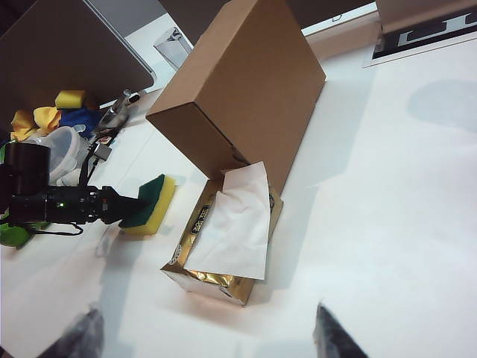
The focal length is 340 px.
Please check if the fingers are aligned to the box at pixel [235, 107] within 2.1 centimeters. no
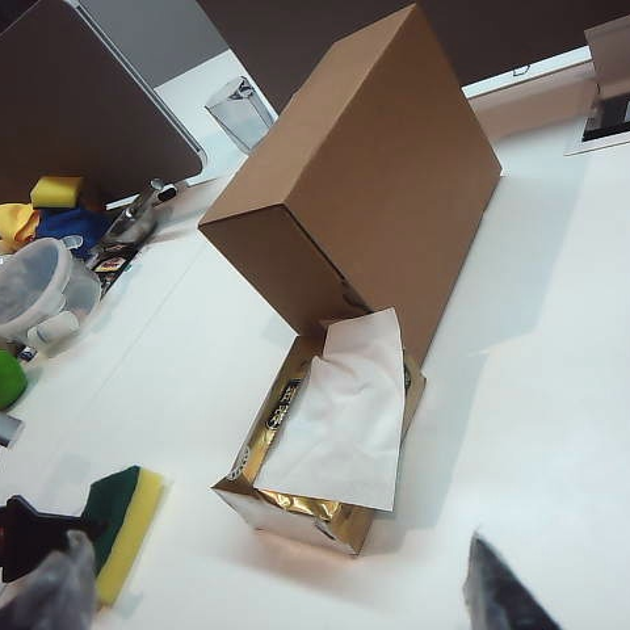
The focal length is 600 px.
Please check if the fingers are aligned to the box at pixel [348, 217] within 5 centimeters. no
